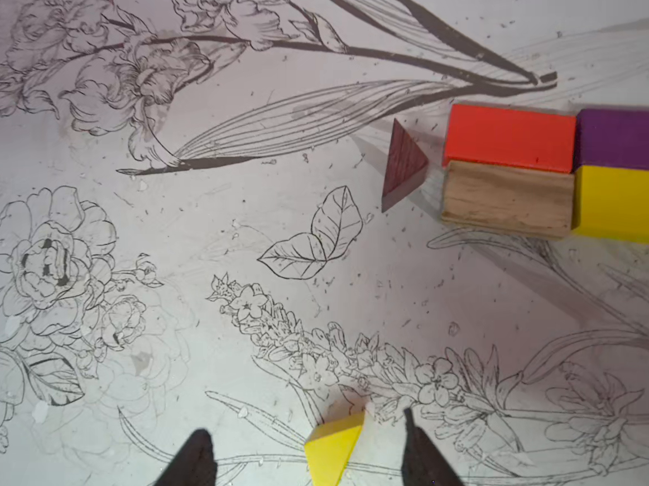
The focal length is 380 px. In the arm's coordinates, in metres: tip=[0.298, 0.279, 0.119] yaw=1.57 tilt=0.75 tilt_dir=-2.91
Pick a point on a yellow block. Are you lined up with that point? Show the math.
Yellow block: at (637, 205)
Going straight down, the gripper lands at: (351, 396)
Error right in the picture ≈ 0.138 m
Error up in the picture ≈ 0.086 m
Picture right, in the arm's axes = (cos(yaw), sin(yaw)) = (cos(1.57), sin(1.57)) = (0.001, 1.000)
Picture up, in the arm's axes = (-sin(yaw), cos(yaw)) = (-1.000, 0.001)
Move = error right × picture right + error up × picture up = 0.138 × (0.001, 1.000) + 0.086 × (-1.000, 0.001) = (-0.086, 0.138) m
New position = tip + move = (0.298, 0.279) + (-0.086, 0.138) = (0.212, 0.417) m
Length of the move = √((-0.086)² + 0.138²) = 0.163 m
Lined up (within 0.02 m)? 0.163 ≥ 0.02, so no
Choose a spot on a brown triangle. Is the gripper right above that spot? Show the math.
Brown triangle: at (406, 161)
Going straight down, the gripper lands at: (351, 396)
Error right in the picture ≈ 0.033 m
Error up in the picture ≈ 0.108 m
Picture right, in the arm's axes = (cos(yaw), sin(yaw)) = (cos(1.57), sin(1.57)) = (0.001, 1.000)
Picture up, in the arm's axes = (-sin(yaw), cos(yaw)) = (-1.000, 0.001)
Move = error right × picture right + error up × picture up = 0.033 × (0.001, 1.000) + 0.108 × (-1.000, 0.001) = (-0.108, 0.033) m
New position = tip + move = (0.298, 0.279) + (-0.108, 0.033) = (0.190, 0.312) m
Length of the move = √((-0.108)² + 0.033²) = 0.113 m
Lined up (within 0.02 m)? 0.113 ≥ 0.02, so no
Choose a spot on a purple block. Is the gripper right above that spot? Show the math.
Purple block: at (622, 138)
Going straight down, the gripper lands at: (351, 396)
Error right in the picture ≈ 0.138 m
Error up in the picture ≈ 0.118 m
Picture right, in the arm's axes = (cos(yaw), sin(yaw)) = (cos(1.57), sin(1.57)) = (0.001, 1.000)
Picture up, in the arm's axes = (-sin(yaw), cos(yaw)) = (-1.000, 0.001)
Move = error right × picture right + error up × picture up = 0.138 × (0.001, 1.000) + 0.118 × (-1.000, 0.001) = (-0.118, 0.138) m
New position = tip + move = (0.298, 0.279) + (-0.118, 0.138) = (0.180, 0.417) m
Length of the move = √((-0.118)² + 0.138²) = 0.182 m
Lined up (within 0.02 m)? 0.182 ≥ 0.02, so no
